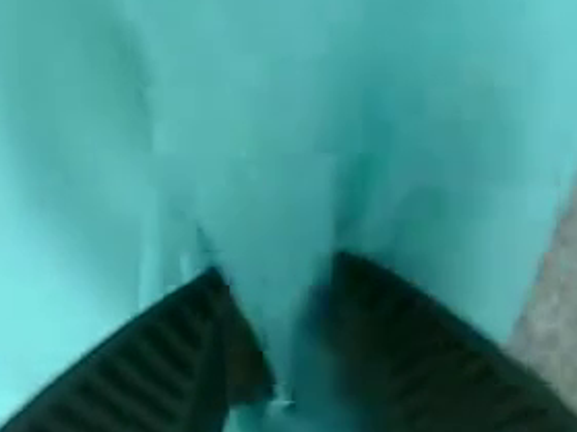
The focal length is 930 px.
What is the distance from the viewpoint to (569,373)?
150 millimetres

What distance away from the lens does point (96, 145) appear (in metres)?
0.14

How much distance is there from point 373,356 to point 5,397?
7.7 centimetres

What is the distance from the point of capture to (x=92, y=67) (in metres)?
0.14

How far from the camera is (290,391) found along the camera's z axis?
136 mm

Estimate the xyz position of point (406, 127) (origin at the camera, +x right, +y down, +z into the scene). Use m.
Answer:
(0.017, -0.013, 0.132)

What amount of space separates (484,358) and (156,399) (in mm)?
37

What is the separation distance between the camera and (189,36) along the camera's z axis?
5.13 inches

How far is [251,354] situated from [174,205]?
0.03 m

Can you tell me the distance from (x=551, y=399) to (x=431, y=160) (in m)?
0.04

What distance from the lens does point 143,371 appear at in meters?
0.11

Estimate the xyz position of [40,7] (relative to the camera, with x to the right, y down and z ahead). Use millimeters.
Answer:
(-37, -31, 138)

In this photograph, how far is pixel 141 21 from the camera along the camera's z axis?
13.0 centimetres

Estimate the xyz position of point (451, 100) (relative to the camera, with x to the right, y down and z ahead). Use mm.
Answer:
(23, -16, 130)

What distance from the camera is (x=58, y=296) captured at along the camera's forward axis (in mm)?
156

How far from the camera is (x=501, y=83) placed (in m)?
0.13

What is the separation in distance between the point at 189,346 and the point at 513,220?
5.1cm

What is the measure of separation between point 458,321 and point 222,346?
3.0 cm
